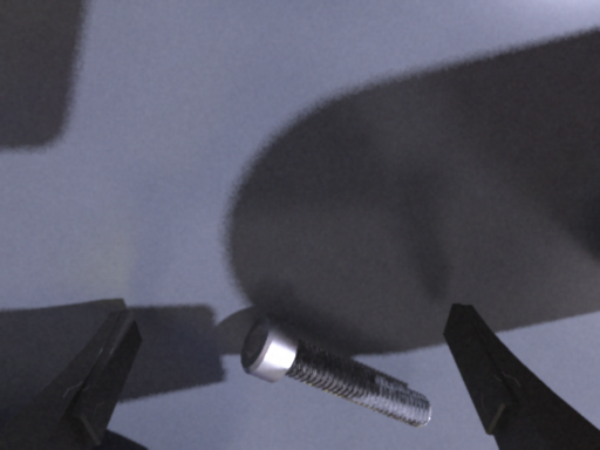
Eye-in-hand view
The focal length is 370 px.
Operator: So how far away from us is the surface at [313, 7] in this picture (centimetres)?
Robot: 6.1
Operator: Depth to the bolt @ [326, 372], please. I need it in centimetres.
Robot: 9.8
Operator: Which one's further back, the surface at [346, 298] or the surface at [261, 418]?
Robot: surface at [261, 418]
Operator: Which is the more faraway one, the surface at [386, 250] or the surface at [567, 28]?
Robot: surface at [386, 250]
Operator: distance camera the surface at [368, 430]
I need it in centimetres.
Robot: 13.6
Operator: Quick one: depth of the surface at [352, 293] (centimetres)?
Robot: 9.7
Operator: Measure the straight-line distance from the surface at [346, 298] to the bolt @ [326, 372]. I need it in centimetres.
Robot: 2.0
